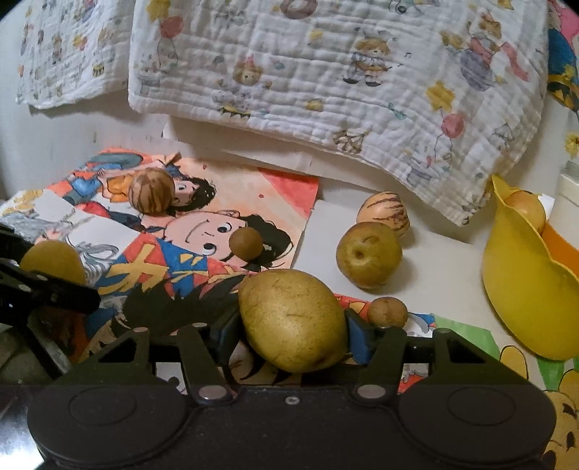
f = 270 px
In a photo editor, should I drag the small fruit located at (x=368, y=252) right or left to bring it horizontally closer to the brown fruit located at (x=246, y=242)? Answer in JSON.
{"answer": "left"}
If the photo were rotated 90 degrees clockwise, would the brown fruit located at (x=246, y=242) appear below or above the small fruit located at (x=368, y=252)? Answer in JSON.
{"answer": "above"}
